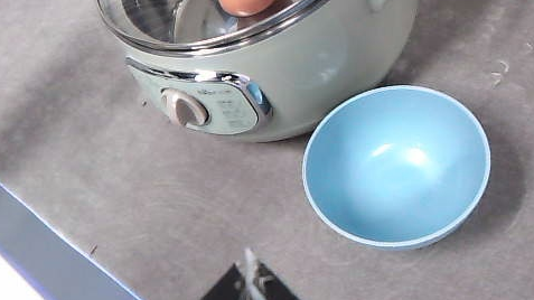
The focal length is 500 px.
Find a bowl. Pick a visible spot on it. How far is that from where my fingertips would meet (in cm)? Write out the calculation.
Where the fingertips would meet: pixel (249, 275), depth ≈ 13.4 cm
Bowl: pixel (397, 167), depth ≈ 37.8 cm
Forward = object depth - fingertip depth = 37.8 - 13.4 = 24.4 cm
Right of the fingertips ≈ 11.1 cm
Down from the fingertips ≈ -3.4 cm
Straight-line distance = √(forward² + right² + down²) = √(24.4² + 11.1² + (-3.4)²) = 27.0 cm
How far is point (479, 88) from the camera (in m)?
0.394
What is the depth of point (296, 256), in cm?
38.7
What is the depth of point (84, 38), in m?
0.597
